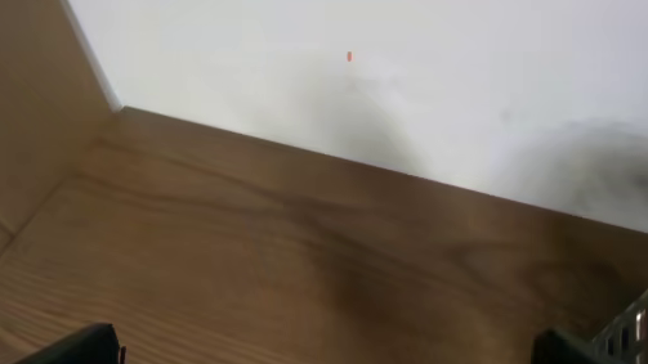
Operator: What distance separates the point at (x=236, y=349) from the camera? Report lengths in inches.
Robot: 17.0
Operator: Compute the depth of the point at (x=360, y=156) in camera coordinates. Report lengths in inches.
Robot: 22.7
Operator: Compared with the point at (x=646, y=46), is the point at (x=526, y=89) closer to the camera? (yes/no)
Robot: no
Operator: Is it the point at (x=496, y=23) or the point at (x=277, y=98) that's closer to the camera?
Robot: point at (x=496, y=23)
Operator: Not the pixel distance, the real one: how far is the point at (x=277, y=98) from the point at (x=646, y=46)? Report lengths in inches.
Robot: 15.0
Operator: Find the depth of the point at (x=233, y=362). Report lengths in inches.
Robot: 16.7
